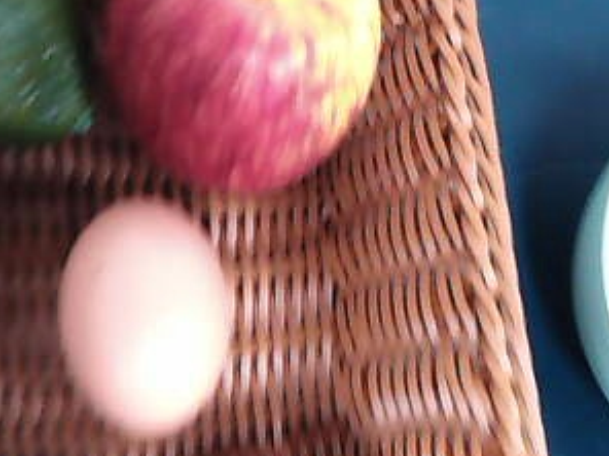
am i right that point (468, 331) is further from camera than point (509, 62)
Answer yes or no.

No.

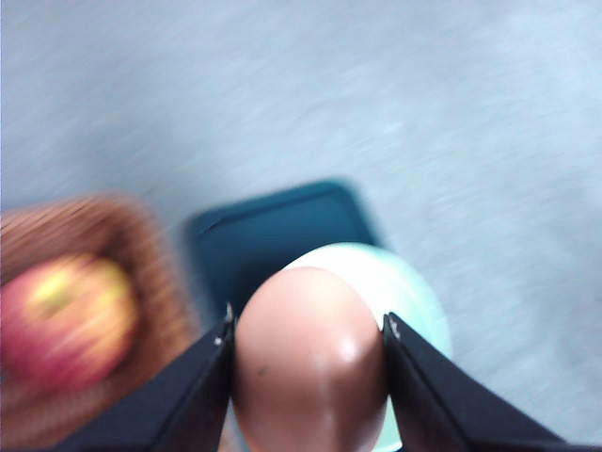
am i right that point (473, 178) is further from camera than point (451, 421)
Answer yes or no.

Yes.

